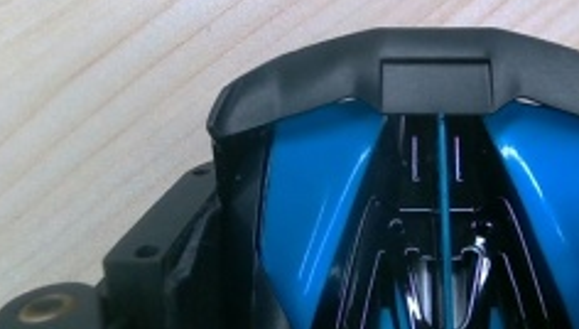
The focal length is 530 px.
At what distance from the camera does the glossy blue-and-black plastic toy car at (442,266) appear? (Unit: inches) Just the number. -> 2.9
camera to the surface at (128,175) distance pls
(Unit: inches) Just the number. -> 5.0
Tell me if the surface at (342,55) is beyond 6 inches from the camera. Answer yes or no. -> No
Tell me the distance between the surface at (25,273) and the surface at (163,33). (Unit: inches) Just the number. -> 2.5
